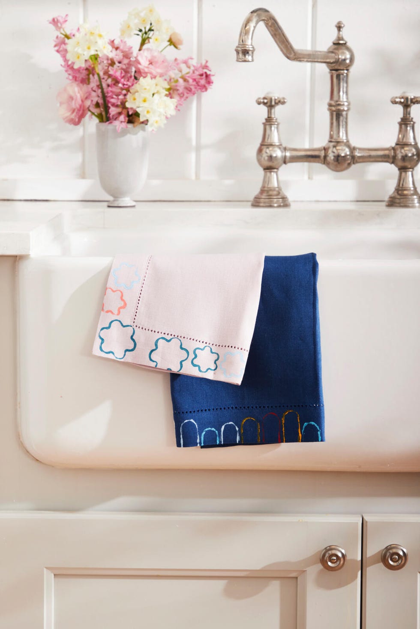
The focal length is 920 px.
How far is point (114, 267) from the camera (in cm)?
104.8
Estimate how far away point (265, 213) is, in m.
1.43
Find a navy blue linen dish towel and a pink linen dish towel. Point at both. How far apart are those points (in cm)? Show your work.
Navy blue linen dish towel: at (267, 372), depth ≈ 104.7 cm
Pink linen dish towel: at (182, 313), depth ≈ 104.6 cm
Difference in the image plane ≈ 11.8 cm
Depth difference = 104.7 − 104.6 = 0.1 cm
Total distance = √(difference in the image plane² + depth difference²) = √(11.8² + 0.1²) = 11.8 cm
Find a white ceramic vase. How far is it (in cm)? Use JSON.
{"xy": [122, 161], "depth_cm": 143.2}
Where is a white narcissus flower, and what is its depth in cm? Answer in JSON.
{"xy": [151, 101], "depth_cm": 138.0}
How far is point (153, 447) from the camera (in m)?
1.07
